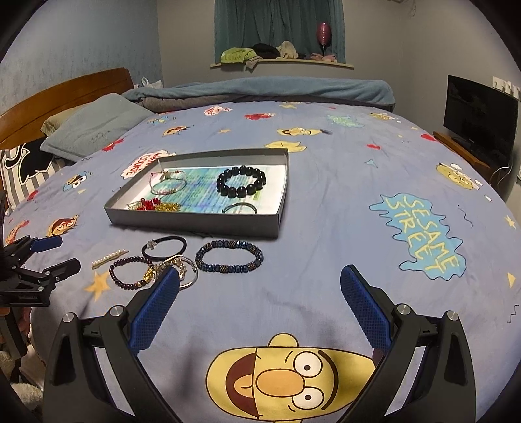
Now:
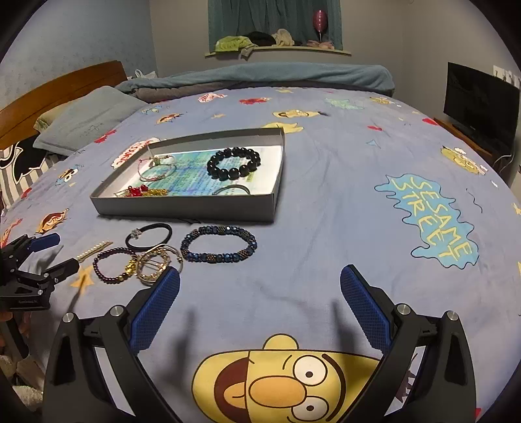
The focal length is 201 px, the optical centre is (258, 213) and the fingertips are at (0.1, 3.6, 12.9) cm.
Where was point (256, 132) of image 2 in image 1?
[262, 151]
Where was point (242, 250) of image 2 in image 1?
[250, 262]
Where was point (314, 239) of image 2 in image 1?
[313, 254]
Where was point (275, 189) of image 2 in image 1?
[280, 209]
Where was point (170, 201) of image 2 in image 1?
[183, 216]
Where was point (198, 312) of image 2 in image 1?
[212, 315]
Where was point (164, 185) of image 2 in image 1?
[176, 200]
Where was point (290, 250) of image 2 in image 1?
[292, 263]
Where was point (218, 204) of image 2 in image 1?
[228, 221]
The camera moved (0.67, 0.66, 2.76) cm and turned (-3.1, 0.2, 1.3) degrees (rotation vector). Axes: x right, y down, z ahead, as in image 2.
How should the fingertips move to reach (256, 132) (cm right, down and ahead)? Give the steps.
Match in image 1: (262, 151)
Lens distortion: small
With the camera's turn undone = (262, 151) rotated by (3.1, -0.2, -1.3) degrees = (260, 139)
Shift in y = 139 - 132 = 7 px, too small to triangulate
Depth by eye ≈ 32.8 cm
Right of the camera ≈ -0.3 cm
Down from the camera ≈ -14.0 cm
Offset = (right, down, depth) - fingertips = (-0.3, -14.0, 32.8) - (0.1, 3.6, 12.9) = (-0.4, -17.6, 19.9) cm
Between the fingers? no
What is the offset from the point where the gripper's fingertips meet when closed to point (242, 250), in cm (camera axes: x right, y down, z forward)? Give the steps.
Match in image 1: (250, 262)
Lens distortion: small
With the camera's turn undone = (250, 262) rotated by (3.1, -0.2, -1.3) degrees = (250, 251)
Shift in x = 250 - 242 = 8 px, too small to triangulate
Depth by eye ≈ 17.4 cm
Right of the camera = (x - centre x) · depth / focal length = (242 - 258) · 17.4 / 201 = -1.4 cm
Down from the camera = (y - centre y) · depth / focal length = (250 - 213) · 17.4 / 201 = 3.2 cm
Offset = (right, down, depth) - fingertips = (-1.4, 3.2, 17.4) - (0.1, 3.6, 12.9) = (-1.5, -0.4, 4.5) cm
Between the fingers? no
